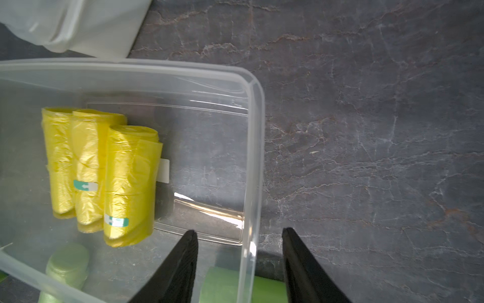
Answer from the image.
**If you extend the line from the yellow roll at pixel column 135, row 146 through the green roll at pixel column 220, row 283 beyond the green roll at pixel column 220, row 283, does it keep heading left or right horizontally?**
right

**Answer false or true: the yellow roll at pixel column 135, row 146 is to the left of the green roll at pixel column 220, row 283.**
true

